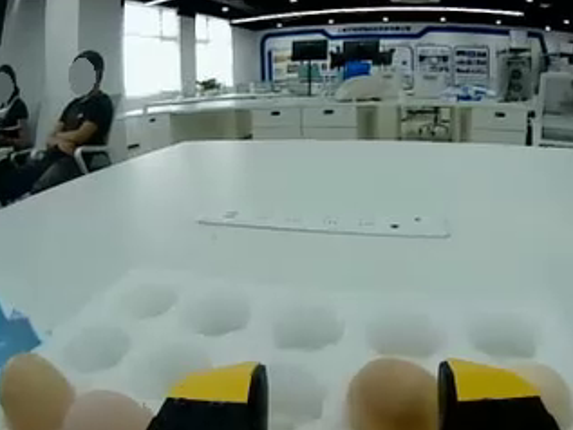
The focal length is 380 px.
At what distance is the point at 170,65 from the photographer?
6.331 m

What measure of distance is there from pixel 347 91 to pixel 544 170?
2.367 m

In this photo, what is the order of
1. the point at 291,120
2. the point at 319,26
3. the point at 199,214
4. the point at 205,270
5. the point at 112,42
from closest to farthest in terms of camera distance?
the point at 205,270 → the point at 199,214 → the point at 291,120 → the point at 112,42 → the point at 319,26

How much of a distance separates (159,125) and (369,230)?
3154mm

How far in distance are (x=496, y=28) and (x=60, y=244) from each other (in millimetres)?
6568

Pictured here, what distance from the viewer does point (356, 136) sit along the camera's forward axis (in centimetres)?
271.7

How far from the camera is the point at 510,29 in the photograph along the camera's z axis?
4907 millimetres

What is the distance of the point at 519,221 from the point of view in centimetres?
38.9

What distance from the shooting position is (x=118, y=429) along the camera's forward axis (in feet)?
0.370

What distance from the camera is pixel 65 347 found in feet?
0.611

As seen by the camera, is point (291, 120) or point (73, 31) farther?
point (73, 31)

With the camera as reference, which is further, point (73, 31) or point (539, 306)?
point (73, 31)

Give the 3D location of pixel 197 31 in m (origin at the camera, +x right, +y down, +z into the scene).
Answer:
(-1.703, -3.229, 6.208)

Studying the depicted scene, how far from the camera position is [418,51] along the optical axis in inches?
218.14

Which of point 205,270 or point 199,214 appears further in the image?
point 199,214

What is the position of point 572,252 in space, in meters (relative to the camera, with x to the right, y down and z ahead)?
(0.281, 0.043, 0.303)

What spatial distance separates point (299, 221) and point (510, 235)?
0.242m

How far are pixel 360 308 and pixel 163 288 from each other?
13.2 centimetres

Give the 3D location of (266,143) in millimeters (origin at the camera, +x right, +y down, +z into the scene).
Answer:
(-55, -187, 1002)

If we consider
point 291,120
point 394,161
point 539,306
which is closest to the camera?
point 539,306

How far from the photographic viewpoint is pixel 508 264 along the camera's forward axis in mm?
304

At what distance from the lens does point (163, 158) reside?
36.40 inches

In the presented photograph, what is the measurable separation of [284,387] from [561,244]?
1.068 ft
